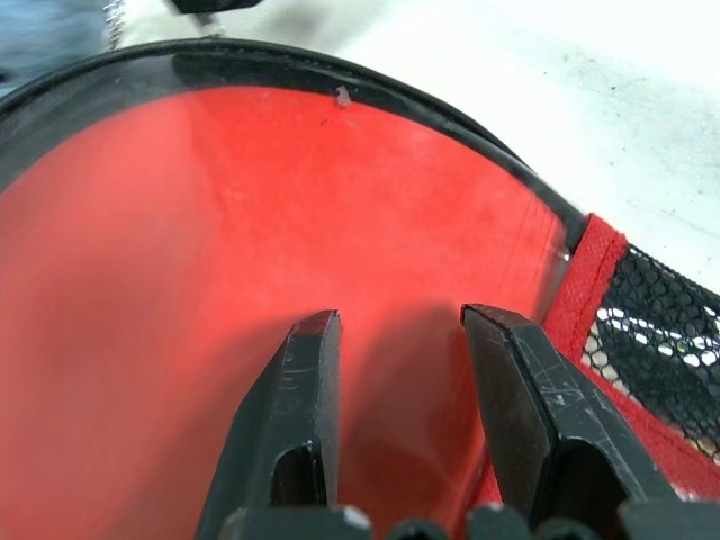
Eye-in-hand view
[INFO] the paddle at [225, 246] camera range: 11.0 centimeters
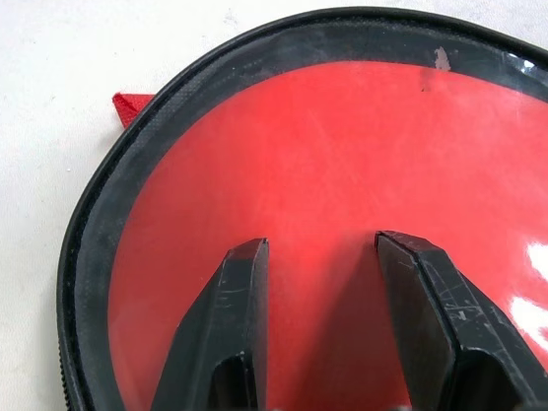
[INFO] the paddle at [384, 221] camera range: 10.5 centimeters
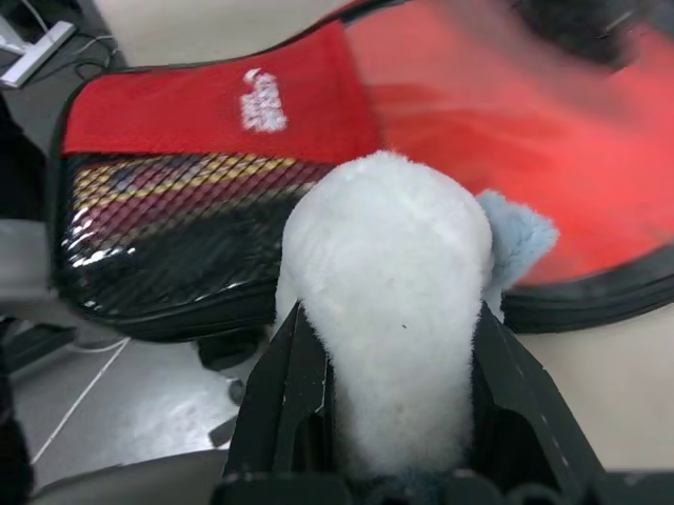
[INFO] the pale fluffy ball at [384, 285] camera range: 6.8 centimeters
